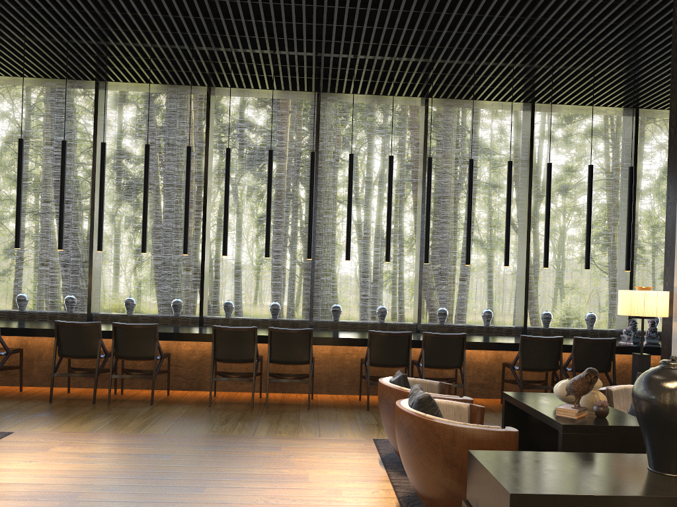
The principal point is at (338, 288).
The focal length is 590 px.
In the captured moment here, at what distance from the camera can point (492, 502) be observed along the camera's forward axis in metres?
2.34

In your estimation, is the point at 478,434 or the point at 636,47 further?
the point at 636,47

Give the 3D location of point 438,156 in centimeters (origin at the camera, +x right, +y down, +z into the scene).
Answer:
(364, -480, 2124)

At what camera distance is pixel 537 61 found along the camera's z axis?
265 inches

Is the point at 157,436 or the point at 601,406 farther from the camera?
the point at 157,436

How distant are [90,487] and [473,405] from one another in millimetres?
2395

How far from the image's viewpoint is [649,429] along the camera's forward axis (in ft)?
8.06

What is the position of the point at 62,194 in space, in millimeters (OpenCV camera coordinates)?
(-3171, -1078, 6724)

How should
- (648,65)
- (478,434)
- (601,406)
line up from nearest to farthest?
(478,434), (601,406), (648,65)

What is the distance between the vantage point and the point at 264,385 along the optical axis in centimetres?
682

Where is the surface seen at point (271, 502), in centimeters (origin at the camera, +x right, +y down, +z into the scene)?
(-39, 124, 339)

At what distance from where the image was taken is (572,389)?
3539 millimetres

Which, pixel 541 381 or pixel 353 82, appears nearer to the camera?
pixel 541 381

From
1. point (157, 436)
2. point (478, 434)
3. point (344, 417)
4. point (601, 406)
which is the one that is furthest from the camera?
point (344, 417)

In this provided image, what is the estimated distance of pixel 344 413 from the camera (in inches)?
230

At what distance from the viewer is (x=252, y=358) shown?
20.0ft

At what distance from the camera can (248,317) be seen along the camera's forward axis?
807 cm

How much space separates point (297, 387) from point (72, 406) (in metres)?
2.40

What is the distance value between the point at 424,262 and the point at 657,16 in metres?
3.35

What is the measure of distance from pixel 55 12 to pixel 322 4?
3033 mm

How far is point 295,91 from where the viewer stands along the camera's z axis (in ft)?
26.3

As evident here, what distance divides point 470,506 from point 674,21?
4.59 m

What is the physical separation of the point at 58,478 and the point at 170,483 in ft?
2.32
